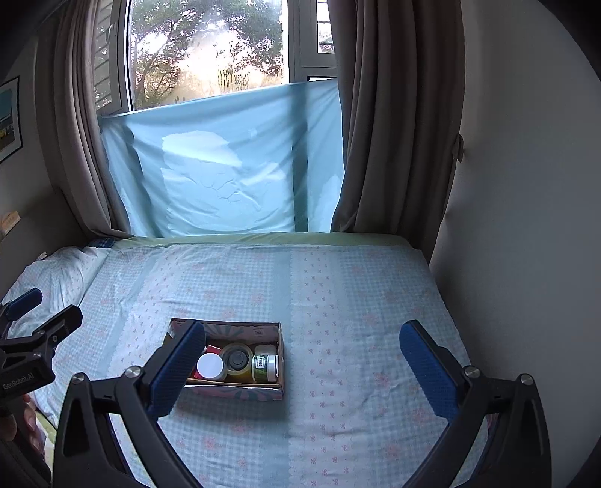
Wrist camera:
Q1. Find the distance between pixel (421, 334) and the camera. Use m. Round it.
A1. 0.09 meters.

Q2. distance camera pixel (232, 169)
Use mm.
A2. 1051 millimeters.

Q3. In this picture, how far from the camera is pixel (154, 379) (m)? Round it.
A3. 0.06 meters.

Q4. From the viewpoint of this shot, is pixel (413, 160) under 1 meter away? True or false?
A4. True.

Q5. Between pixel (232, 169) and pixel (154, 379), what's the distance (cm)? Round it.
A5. 113 centimeters.

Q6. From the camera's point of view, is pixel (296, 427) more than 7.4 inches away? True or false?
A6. True.

